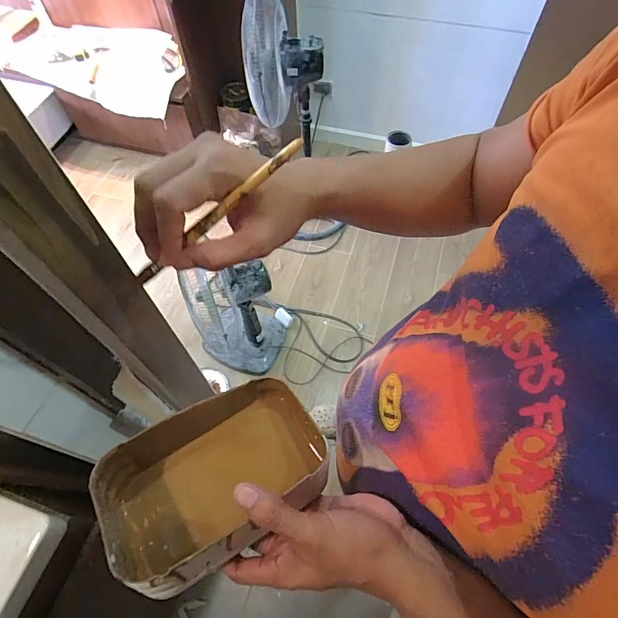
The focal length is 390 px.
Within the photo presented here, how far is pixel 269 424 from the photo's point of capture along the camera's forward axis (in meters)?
0.387

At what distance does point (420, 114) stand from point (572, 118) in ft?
6.893

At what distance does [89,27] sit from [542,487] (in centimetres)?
294.0

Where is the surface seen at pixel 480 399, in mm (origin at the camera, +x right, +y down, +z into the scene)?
(120, 64, 276)

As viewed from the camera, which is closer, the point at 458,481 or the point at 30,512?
the point at 458,481

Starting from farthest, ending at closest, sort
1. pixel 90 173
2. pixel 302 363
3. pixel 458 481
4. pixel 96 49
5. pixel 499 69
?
pixel 90 173 > pixel 96 49 > pixel 499 69 > pixel 302 363 > pixel 458 481

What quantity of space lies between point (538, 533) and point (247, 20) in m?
1.627

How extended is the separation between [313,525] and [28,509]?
547 millimetres

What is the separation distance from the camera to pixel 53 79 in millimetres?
2057

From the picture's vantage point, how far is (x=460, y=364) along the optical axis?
320 millimetres

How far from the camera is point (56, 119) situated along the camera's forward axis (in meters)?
2.140

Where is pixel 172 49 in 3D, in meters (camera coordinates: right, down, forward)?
(-0.715, -1.363, 2.069)

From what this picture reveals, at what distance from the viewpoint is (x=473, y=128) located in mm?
2135

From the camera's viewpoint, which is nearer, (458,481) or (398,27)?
(458,481)

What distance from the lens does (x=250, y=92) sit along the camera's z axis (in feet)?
4.588

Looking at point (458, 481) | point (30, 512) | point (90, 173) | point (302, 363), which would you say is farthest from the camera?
point (90, 173)

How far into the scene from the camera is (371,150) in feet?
7.605

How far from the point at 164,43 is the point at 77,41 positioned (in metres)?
0.514

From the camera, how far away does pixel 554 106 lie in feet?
0.936

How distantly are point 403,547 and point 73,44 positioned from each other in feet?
9.205

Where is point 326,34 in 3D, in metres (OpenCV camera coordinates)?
(0.081, -1.274, 1.828)

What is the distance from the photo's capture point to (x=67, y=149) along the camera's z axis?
2.272 m

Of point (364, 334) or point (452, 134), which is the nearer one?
point (364, 334)
